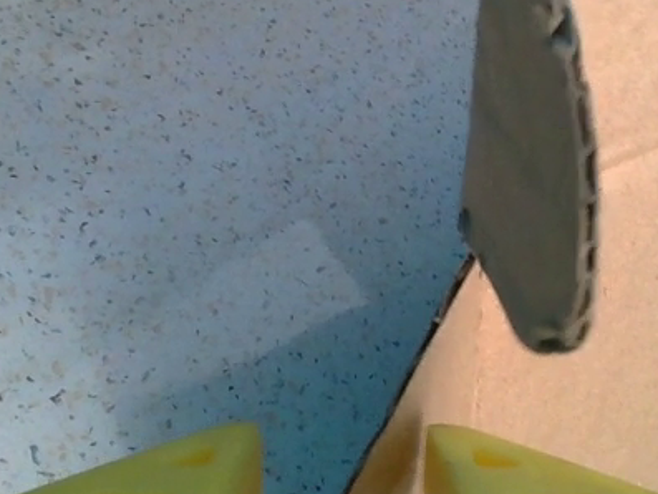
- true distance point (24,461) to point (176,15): 193 mm
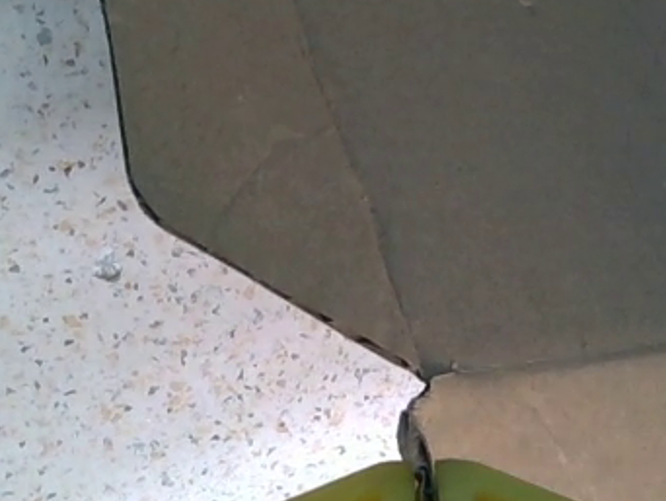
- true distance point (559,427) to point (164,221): 76 mm
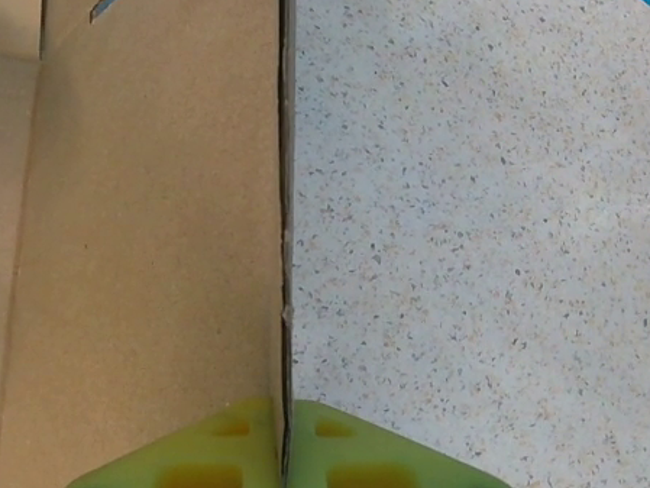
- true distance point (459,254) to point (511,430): 98 mm
